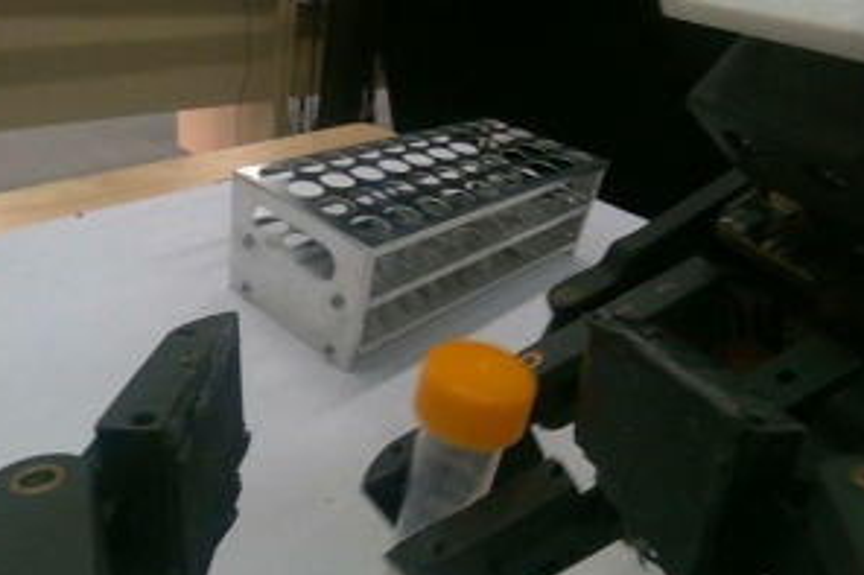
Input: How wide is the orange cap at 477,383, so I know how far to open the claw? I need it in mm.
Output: Roughly 21 millimeters.
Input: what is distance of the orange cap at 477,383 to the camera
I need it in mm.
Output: It's 118 millimeters away.
